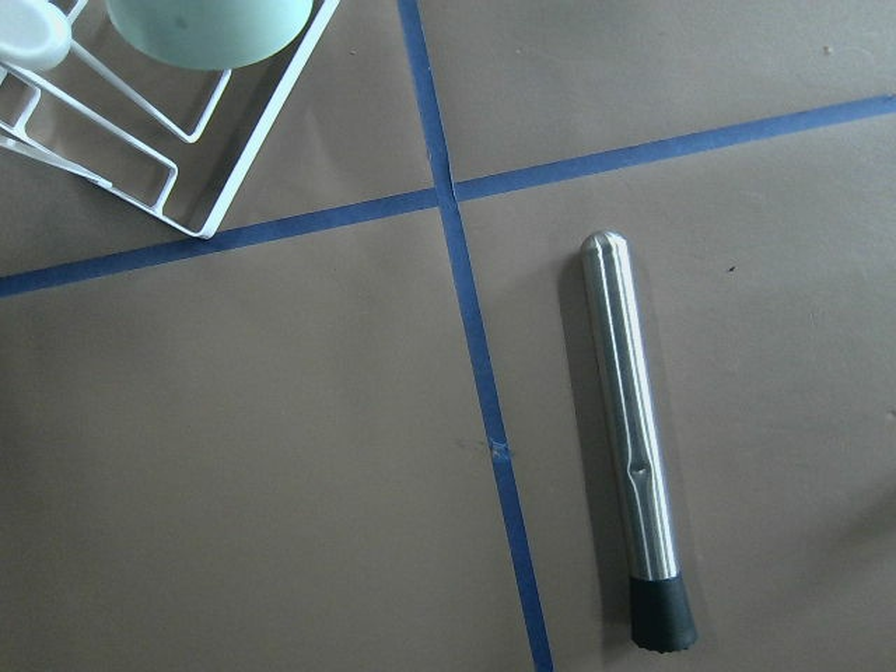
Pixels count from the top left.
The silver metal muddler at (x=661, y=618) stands 26 mm high.
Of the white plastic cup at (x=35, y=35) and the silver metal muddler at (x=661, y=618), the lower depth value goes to the white plastic cup.
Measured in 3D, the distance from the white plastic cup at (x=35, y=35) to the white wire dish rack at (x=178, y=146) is 161 mm.
